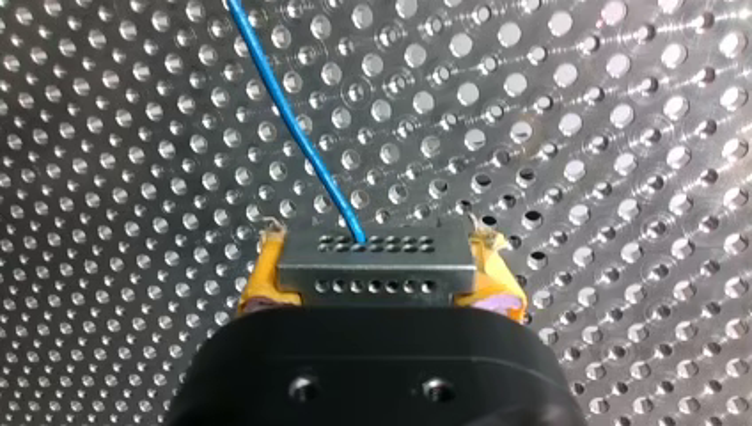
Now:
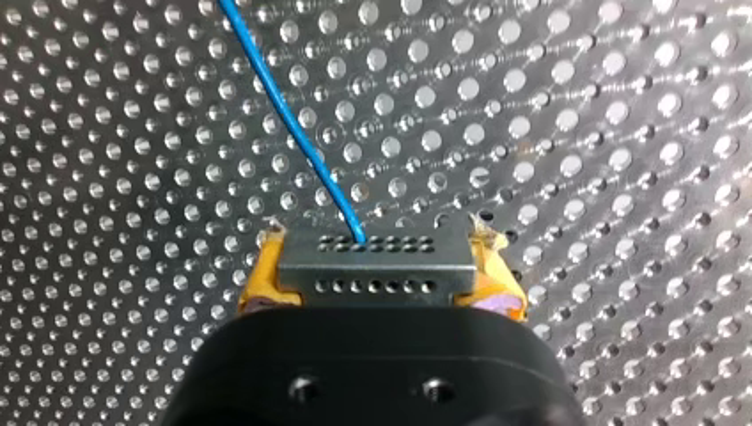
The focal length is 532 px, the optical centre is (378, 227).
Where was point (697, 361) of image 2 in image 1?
[705, 361]
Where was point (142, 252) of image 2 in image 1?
[142, 261]
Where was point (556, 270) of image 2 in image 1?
[560, 274]
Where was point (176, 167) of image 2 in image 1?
[172, 176]
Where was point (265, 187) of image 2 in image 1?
[263, 195]
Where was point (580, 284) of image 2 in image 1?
[586, 288]
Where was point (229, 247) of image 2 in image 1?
[230, 255]
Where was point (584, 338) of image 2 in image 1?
[590, 340]
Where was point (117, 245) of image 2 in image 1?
[117, 254]
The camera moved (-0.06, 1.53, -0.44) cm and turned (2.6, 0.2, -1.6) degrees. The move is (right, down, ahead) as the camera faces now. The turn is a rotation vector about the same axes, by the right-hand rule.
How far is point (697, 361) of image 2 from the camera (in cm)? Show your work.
Match in image 1: (705, 361)
Lens distortion: small
Without the rotation = (705, 361) rotated by (-2.6, -0.2, 1.6) degrees = (702, 396)
Shift in y = 396 - 361 = 35 px
Pixels from centre = 396 - 227 = 169 px
Depth = (focal length * move down - pixels from centre * move ahead) / shift = (532 * 1.53 - 169 * (-0.44)) / 35 = (813.96 - (-74.36)) / 35 = 888.32 / 35 = 25.4 cm
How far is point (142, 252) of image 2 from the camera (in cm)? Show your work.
Match in image 1: (142, 261)
Lens distortion: small
Without the rotation = (142, 261) rotated by (-2.6, -0.2, 1.6) degrees = (138, 279)
Shift in y = 279 - 252 = 27 px
Pixels from centre = 279 - 227 = 52 px
Depth = (focal length * move down - pixels from centre * move ahead) / shift = (532 * 1.53 - 52 * (-0.44)) / 27 = (813.96 - (-22.88)) / 27 = 836.84 / 27 = 31.0 cm
